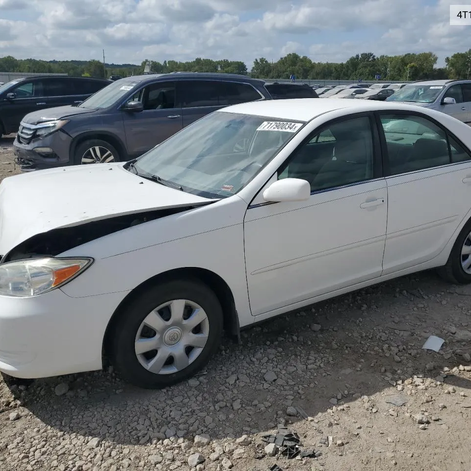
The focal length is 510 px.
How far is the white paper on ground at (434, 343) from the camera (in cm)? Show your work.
Opposite edges: (437, 336), (430, 350)
Real span ≈ 11.4 cm
Span in the image = √((437 - 430)² + (350 - 336)²) = 16 px
Depth = focal length · real span / span in the image = 510 · 11.4 / 16 = 363.4 cm
